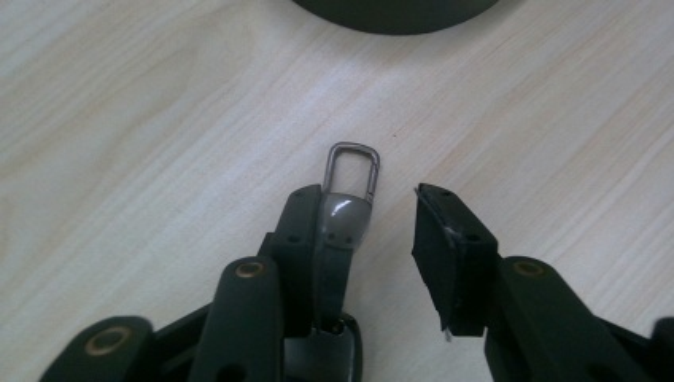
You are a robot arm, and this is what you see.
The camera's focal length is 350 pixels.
Q1. Estimate depth: the metal clip located at (352,171).
A: 145 millimetres B: 304 millimetres C: 33 millimetres D: 69 millimetres
A1. A: 145 millimetres

Q2. What is the distance between the camera and the spot at pixel (608,201)?
A: 74 millimetres B: 150 millimetres C: 36 millimetres
A2. B: 150 millimetres

Q3. How far from the camera would you say the spot at pixel (337,80) is?
A: 51 millimetres B: 86 millimetres C: 147 millimetres
A3. C: 147 millimetres

Q4. Estimate the real-world distance between the metal clip located at (352,171) and the spot at pixel (231,226).
A: 26 millimetres B: 114 millimetres C: 55 millimetres
A4. C: 55 millimetres

Q5. Could you estimate how far the spot at pixel (186,104) is from the camera?
A: 269 millimetres B: 40 millimetres C: 75 millimetres D: 142 millimetres
A5. D: 142 millimetres

Q6. I need the actual distance from the spot at pixel (647,110) to the spot at pixel (196,42), not the on-screen one.
A: 42 millimetres B: 92 millimetres C: 200 millimetres D: 19 millimetres
A6. C: 200 millimetres

Q7. What depth would a depth sensor at the camera report for the spot at pixel (636,314)?
A: 101 millimetres B: 146 millimetres C: 211 millimetres D: 305 millimetres
A7. B: 146 millimetres

Q8. How far does the spot at pixel (196,42) lie from the point of view of this shot?
A: 144 millimetres B: 290 millimetres
A8. A: 144 millimetres

